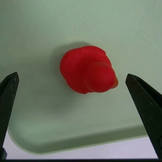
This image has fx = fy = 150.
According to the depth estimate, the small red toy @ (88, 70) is 4.7 in from the camera.
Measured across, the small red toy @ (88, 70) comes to 1.8 in.
